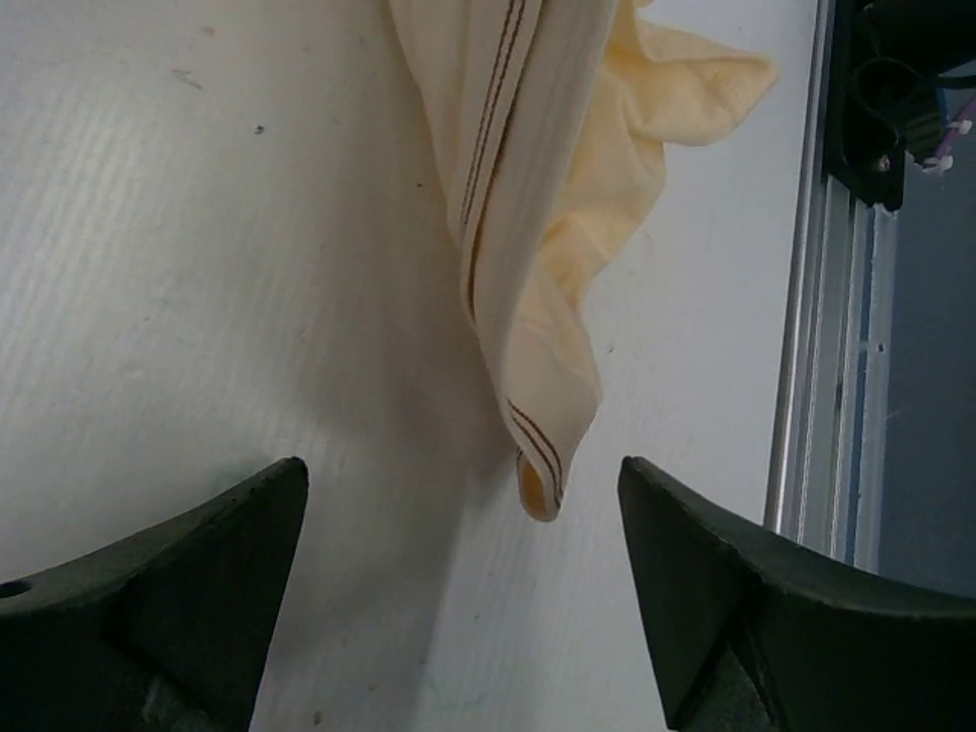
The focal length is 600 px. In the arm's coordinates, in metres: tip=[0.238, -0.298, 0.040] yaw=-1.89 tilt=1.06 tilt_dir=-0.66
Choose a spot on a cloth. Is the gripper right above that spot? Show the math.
Cloth: at (554, 171)
Going straight down, the gripper lands at: (411, 464)
Gap right in the picture: about -0.013 m (as if seen from straight overhead; perspective puts the point's pixel right of the landing spot)
Gap up in the picture: about 0.053 m
Picture right, in the arm's axes = (cos(yaw), sin(yaw)) = (cos(-1.89), sin(-1.89)) = (-0.314, -0.949)
Picture up, in the arm's axes = (-sin(yaw), cos(yaw)) = (0.949, -0.314)
Move = gap right * picture right + gap up * picture up = -0.013 * (-0.314, -0.949) + 0.053 * (0.949, -0.314) = (0.054, -0.004) m
Goal = tip + move = (0.238, -0.298) + (0.054, -0.004) = (0.292, -0.302) m
Length of the move = sqrt(0.054^2 + (-0.004)^2) = 0.054 m
Lined up (within 0.02 m)? 0.054 >= 0.02, so no
